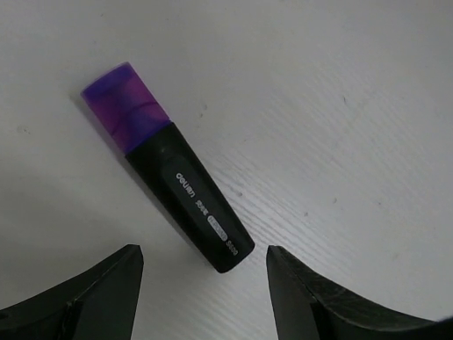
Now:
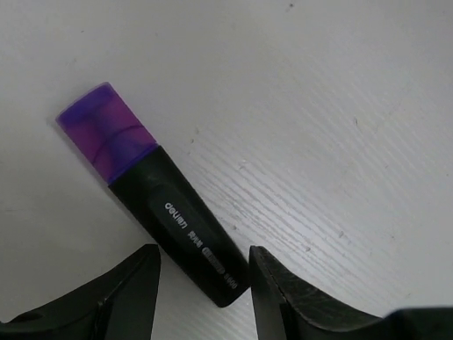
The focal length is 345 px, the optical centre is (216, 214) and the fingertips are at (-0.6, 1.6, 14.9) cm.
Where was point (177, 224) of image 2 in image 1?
[186, 193]
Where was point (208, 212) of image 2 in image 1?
[213, 184]
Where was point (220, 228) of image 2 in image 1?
[224, 200]
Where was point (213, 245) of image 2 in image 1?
[217, 214]
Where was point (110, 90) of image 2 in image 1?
[129, 69]
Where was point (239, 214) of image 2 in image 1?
[244, 182]
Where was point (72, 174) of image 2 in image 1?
[90, 147]
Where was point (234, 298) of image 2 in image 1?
[235, 263]
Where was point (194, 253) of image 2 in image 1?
[200, 220]
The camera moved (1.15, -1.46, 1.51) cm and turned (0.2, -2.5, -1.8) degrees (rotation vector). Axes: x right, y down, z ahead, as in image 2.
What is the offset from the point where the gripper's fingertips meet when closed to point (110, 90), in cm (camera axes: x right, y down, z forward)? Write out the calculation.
In image 1: (129, 69)
Lens distortion: small
With the camera's turn undone = (129, 69) rotated by (-0.2, 2.5, 1.8) degrees = (149, 69)
Shift in x = 149 − 110 = 39 px
Pixels from centre = 149 − 216 = -67 px
Depth = (focal length × move right − pixels from centre × move ahead) / shift = (345 × 1.15 − (-67) × 1.51) / 39 = (396.75 − (-101.17)) / 39 = 497.92 / 39 = 12.8 cm
Right of the camera = (x − centre x) × depth / focal length = (110 − 216) × 12.8 / 345 = -3.9 cm
Down from the camera = (y − centre y) × depth / focal length = (90 − 214) × 12.8 / 345 = -4.6 cm
From the fingertips = (right, down, depth) − fingertips = (-3.9, -4.6, 12.8) − (-0.6, 1.6, 14.9) = (-3.3, -6.2, -2.1) cm
If I closed now, would that point be between the fingertips? no
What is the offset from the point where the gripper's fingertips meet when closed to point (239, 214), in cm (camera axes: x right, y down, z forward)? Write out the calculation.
In image 1: (244, 182)
Lens distortion: small
With the camera's turn undone = (244, 182) rotated by (-0.2, 2.5, 1.8) degrees = (260, 184)
Shift in y = 184 − 214 = -30 px
Pixels from centre = 184 − 214 = -30 px
Depth = (focal length × move down − pixels from centre × move ahead) / shift = (345 × (-1.46) − (-30) × 1.51) / (-30) = (-503.7 − (-45.3)) / (-30) = -458.4 / (-30) = 15.3 cm
Right of the camera = (x − centre x) × depth / focal length = (239 − 216) × 15.3 / 345 = 1.0 cm
Down from the camera = (y − centre y) × depth / focal length = (214 − 214) × 15.3 / 345 = 0.0 cm
From the fingertips = (right, down, depth) − fingertips = (1.0, 0.0, 15.3) − (-0.6, 1.6, 14.9) = (1.6, -1.6, 0.4) cm
If I closed now, would that point be between the fingertips? maybe
